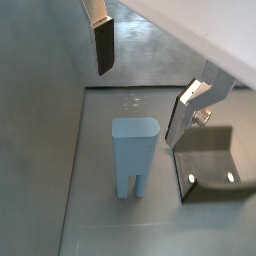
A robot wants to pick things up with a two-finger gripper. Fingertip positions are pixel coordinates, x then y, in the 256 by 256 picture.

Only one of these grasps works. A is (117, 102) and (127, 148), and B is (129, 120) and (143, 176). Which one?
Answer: B

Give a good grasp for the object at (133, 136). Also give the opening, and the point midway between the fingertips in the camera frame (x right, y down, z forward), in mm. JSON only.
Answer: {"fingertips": [[99, 140], [167, 140]], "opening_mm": 87, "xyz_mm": [11, 11, 200]}

